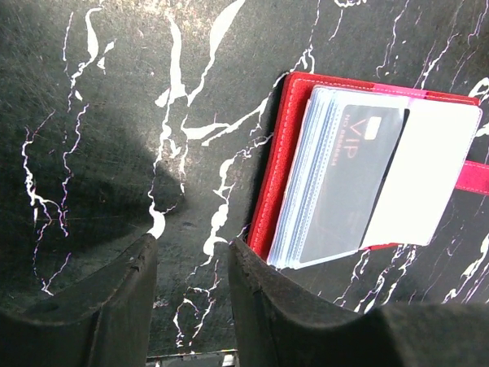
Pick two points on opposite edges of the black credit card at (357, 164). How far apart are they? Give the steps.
Physical size ≈ 8.4 cm
Opposite edges: (327, 256), (377, 106)
Apparent size = √((377 − 327)² + (256 − 106)²) = 158 px
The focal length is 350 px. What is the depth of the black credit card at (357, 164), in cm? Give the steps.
Depth = focal length × physical size / apparent size = 350 × 8.4 / 158 = 18.6 cm
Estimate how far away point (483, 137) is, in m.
0.250
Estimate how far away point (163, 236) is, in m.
0.166
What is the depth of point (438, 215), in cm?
23.4
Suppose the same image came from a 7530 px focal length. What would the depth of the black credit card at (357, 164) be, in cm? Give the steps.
Depth = focal length × physical size / apparent size = 7530 × 8.4 / 158 = 400.3 cm
